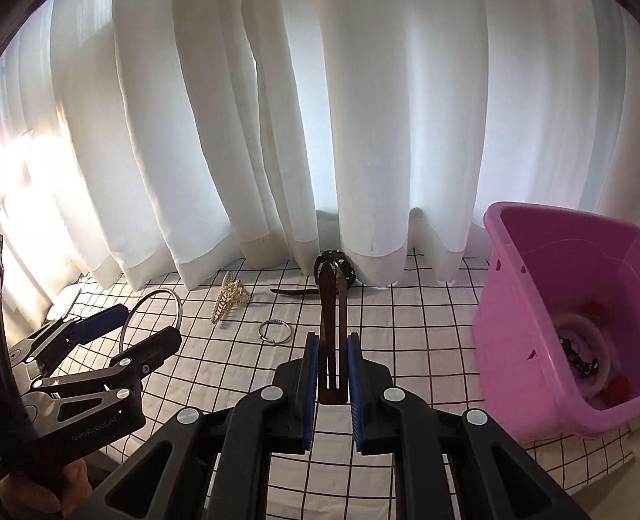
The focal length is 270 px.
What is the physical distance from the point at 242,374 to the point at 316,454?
0.150m

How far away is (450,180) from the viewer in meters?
0.315

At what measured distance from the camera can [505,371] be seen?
7.95 inches

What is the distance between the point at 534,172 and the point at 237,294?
508mm

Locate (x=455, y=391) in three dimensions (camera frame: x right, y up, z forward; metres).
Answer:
(0.169, -0.161, 0.273)

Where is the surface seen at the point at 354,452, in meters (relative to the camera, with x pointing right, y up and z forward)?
(0.037, -0.213, 0.242)

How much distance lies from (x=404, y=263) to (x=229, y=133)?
13.23 inches

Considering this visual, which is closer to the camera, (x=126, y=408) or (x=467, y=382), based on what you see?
(x=126, y=408)

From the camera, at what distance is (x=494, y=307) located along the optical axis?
243mm

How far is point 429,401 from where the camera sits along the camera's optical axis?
0.889 ft

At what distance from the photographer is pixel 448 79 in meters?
0.240

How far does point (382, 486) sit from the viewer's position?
0.204 m

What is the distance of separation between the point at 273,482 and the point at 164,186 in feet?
1.398

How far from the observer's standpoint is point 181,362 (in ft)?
1.180

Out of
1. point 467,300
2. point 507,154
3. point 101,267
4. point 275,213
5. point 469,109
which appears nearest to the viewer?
point 469,109

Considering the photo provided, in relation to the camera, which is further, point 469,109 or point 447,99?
point 447,99

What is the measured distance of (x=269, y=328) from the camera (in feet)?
1.285

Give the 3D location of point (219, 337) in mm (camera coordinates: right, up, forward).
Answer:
(-159, -119, 390)

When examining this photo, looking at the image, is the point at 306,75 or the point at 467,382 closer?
the point at 467,382

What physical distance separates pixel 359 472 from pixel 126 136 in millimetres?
607

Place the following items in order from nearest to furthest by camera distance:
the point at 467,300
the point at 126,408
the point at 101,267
the point at 126,408 < the point at 467,300 < the point at 101,267

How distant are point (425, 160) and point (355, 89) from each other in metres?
0.175

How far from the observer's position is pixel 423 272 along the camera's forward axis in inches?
16.82
